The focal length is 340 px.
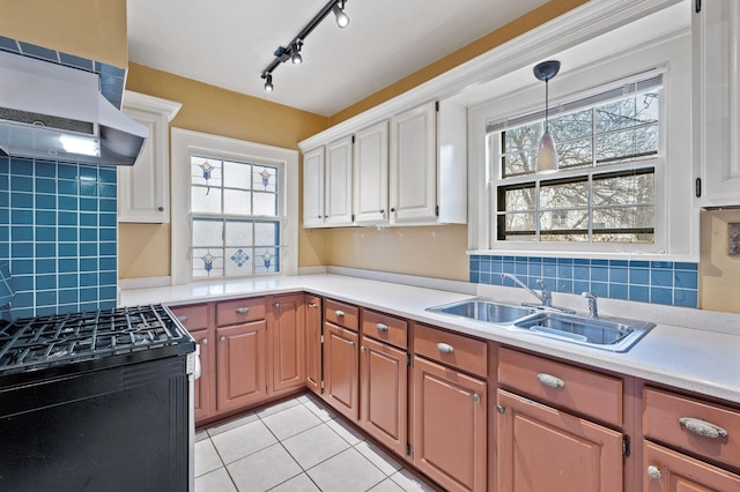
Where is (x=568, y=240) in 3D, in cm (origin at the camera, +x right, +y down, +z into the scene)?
(113, -3, 193)

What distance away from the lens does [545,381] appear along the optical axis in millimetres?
1283

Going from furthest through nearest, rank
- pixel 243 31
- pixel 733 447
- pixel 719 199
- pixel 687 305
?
pixel 243 31
pixel 687 305
pixel 719 199
pixel 733 447

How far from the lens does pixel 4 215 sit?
162 centimetres

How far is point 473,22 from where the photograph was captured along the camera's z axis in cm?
207

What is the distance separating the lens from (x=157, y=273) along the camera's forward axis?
8.66 feet

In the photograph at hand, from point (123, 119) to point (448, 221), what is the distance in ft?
5.81

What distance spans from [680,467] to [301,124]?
3.50 m

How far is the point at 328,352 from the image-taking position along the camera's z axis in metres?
2.43

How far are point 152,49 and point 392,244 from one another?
227 centimetres

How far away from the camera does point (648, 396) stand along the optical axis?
1.06 meters

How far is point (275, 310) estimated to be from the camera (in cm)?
254

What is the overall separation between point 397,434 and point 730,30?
222 centimetres

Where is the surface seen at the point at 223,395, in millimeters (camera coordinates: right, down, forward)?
(-1009, 1033, 2322)

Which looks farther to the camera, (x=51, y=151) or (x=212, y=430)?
(x=212, y=430)

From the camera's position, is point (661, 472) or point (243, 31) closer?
point (661, 472)

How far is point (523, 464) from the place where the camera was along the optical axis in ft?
4.45

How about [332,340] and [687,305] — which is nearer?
[687,305]

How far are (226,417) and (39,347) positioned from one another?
146 centimetres

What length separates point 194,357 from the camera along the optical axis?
4.50ft

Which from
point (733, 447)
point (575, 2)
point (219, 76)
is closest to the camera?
point (733, 447)

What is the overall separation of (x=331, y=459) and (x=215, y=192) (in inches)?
90.9

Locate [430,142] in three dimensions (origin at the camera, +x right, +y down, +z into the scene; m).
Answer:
(0.39, -0.66, 2.15)
